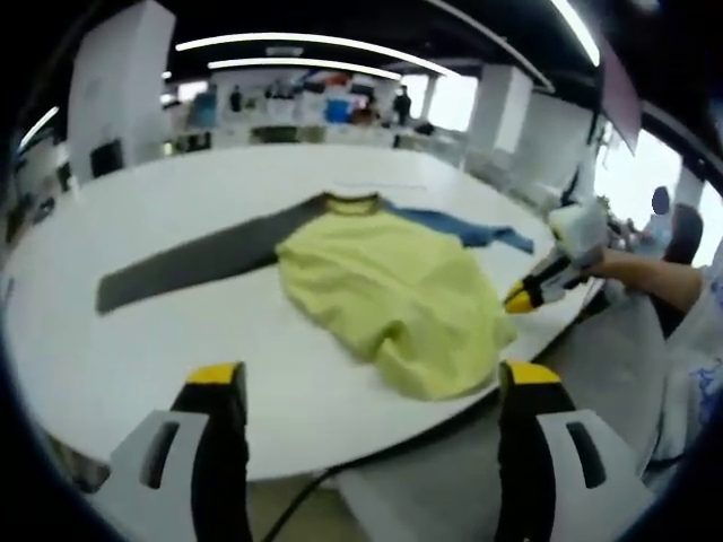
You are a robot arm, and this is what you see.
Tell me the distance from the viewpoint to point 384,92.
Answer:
6393 millimetres
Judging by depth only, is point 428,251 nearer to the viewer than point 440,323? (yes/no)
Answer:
no
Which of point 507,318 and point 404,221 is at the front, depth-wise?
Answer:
point 507,318
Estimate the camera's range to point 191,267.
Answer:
276 millimetres
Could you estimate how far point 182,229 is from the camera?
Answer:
343 millimetres
